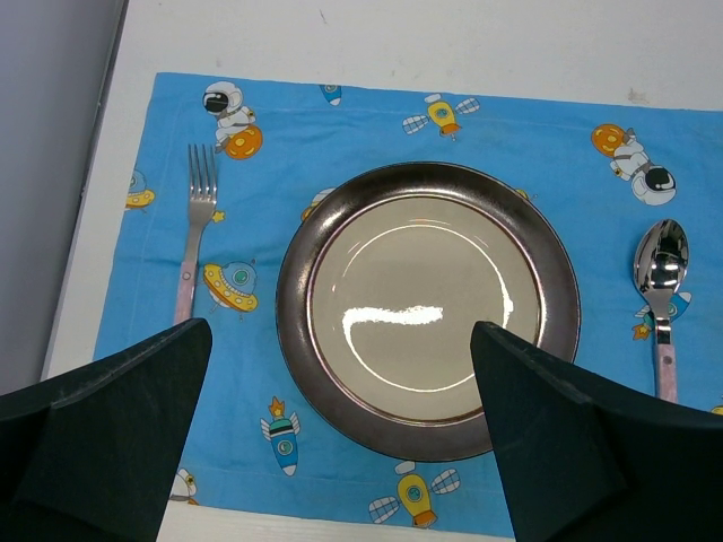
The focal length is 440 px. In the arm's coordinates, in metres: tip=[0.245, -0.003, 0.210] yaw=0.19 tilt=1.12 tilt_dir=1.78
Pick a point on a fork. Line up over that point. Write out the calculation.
Fork: pixel (194, 225)
Going straight down, the gripper lands at: (355, 358)
Error right in the image ≈ -0.138 m
Error up in the image ≈ 0.111 m
Image right, in the arm's axes = (cos(yaw), sin(yaw)) = (cos(0.19), sin(0.19)) = (0.982, 0.189)
Image up, in the arm's axes = (-sin(yaw), cos(yaw)) = (-0.189, 0.982)
Move = error right · image right + error up · image up = -0.138 · (0.982, 0.189) + 0.111 · (-0.189, 0.982) = (-0.156, 0.083) m
Target = tip + move = (0.245, -0.003) + (-0.156, 0.083) = (0.089, 0.080) m
Distance to move = √((-0.156)² + 0.083²) = 0.177 m
Lined up before the move (within 0.02 m)? 0.177 ≥ 0.02, so no
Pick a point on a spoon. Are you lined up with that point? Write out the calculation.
Spoon: pixel (662, 283)
Going straight down, the gripper lands at: (355, 358)
Error right in the image ≈ 0.234 m
Error up in the image ≈ 0.058 m
Image right, in the arm's axes = (cos(yaw), sin(yaw)) = (cos(0.19), sin(0.19)) = (0.982, 0.189)
Image up, in the arm's axes = (-sin(yaw), cos(yaw)) = (-0.189, 0.982)
Move = error right · image right + error up · image up = 0.234 · (0.982, 0.189) + 0.058 · (-0.189, 0.982) = (0.219, 0.101) m
Target = tip + move = (0.245, -0.003) + (0.219, 0.101) = (0.464, 0.098) m
Distance to move = √(0.219² + 0.101²) = 0.241 m
Lined up (within 0.02 m)? 0.241 ≥ 0.02, so no
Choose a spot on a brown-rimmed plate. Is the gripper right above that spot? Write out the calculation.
Brown-rimmed plate: pixel (426, 311)
Going straight down, the gripper lands at: (355, 358)
Error right in the image ≈ 0.054 m
Error up in the image ≈ 0.037 m
Image right, in the arm's axes = (cos(yaw), sin(yaw)) = (cos(0.19), sin(0.19)) = (0.982, 0.189)
Image up, in the arm's axes = (-sin(yaw), cos(yaw)) = (-0.189, 0.982)
Move = error right · image right + error up · image up = 0.054 · (0.982, 0.189) + 0.037 · (-0.189, 0.982) = (0.046, 0.047) m
Target = tip + move = (0.245, -0.003) + (0.046, 0.047) = (0.291, 0.044) m
Distance to move = √(0.046² + 0.047²) = 0.066 m
Lined up (within 0.02 m)? 0.066 ≥ 0.02, so no
